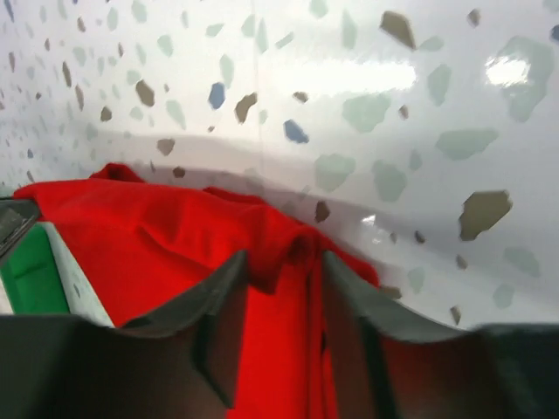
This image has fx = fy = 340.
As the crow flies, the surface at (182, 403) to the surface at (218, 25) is 7.0 inches.
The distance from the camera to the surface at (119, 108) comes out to 10.2 inches.
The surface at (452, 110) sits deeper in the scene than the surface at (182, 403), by 2.5 inches.
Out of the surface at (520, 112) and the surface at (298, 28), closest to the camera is the surface at (520, 112).
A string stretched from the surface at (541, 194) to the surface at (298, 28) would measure 4.7 inches.
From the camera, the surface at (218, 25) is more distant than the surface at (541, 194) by 2.3 inches.
